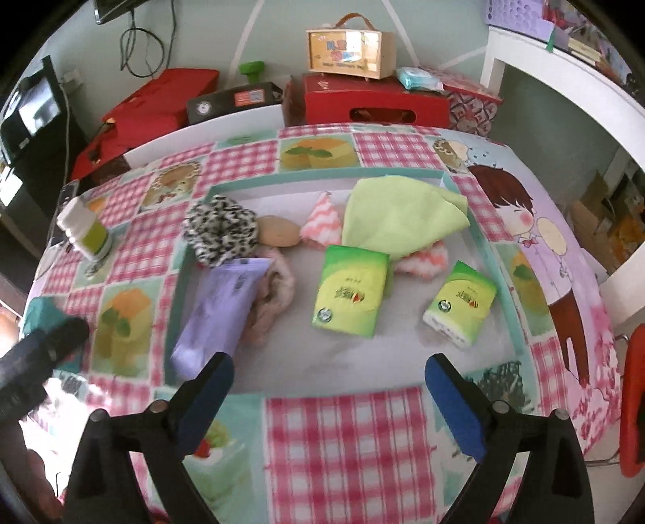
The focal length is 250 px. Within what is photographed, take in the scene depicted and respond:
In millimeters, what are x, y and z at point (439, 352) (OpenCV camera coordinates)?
(92, 56, 184)

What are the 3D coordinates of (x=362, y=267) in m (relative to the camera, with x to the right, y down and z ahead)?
(0.026, -0.012, 0.179)

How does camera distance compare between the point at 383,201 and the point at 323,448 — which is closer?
the point at 323,448

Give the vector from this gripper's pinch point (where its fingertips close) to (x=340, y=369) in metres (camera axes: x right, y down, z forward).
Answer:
(0.009, 0.029, 0.054)

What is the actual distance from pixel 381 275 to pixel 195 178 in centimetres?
33.0

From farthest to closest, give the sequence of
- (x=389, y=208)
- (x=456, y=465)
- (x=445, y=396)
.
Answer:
(x=389, y=208) → (x=456, y=465) → (x=445, y=396)

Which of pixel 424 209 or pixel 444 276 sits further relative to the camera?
pixel 444 276

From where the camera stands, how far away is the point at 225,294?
17.7 cm

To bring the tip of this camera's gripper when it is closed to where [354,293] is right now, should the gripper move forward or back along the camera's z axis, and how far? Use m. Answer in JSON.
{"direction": "forward", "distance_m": 0.048}

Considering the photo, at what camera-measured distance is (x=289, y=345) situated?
0.19m

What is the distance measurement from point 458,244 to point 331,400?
0.20 m

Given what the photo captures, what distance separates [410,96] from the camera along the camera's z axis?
1.327ft

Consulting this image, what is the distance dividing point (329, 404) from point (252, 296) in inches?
3.89

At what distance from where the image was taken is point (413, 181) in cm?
20.5

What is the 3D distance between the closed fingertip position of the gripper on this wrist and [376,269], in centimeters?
7.6

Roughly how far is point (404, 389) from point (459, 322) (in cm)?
6.7

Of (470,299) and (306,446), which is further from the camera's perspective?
(470,299)

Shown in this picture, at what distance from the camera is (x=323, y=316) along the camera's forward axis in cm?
17.8

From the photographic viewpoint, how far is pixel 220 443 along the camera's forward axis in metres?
0.15

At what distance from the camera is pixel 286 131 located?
1.215ft

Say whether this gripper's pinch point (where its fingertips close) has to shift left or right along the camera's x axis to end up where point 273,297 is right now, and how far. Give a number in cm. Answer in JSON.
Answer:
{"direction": "left", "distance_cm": 4.3}

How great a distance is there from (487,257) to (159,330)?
333 millimetres

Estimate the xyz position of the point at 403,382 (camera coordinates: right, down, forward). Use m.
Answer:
(0.060, 0.076, 0.176)

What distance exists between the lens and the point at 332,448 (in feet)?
0.50

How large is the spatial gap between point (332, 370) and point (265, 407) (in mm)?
60

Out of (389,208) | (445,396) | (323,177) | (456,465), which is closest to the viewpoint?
(445,396)

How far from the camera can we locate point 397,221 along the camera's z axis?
7.78 inches
